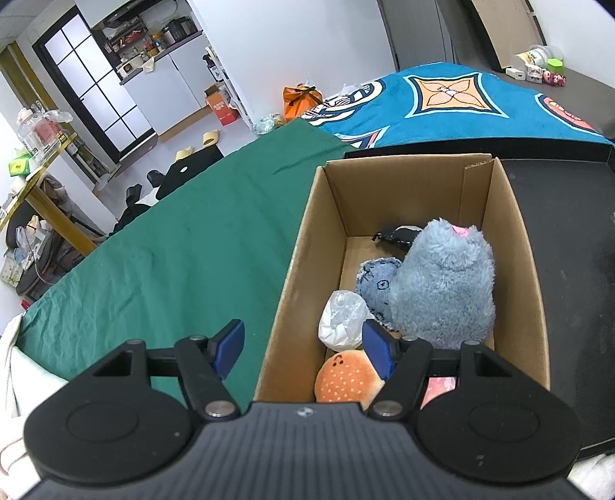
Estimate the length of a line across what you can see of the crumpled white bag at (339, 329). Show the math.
Physical size ~ 4.2 cm
Edge pixels: (328, 349), (360, 296)
Size in the image = sqrt((360 - 328)**2 + (349 - 296)**2) = 62 px
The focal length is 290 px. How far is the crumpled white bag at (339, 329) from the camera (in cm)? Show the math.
Distance = focal length * physical size / size in the image = 290 * 4.2 / 62 = 19.6 cm
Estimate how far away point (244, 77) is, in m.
1.204
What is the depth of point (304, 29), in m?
1.066
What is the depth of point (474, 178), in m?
0.189
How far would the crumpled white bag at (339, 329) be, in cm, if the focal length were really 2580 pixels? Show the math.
Distance = focal length * physical size / size in the image = 2580 * 4.2 / 62 = 174.8 cm
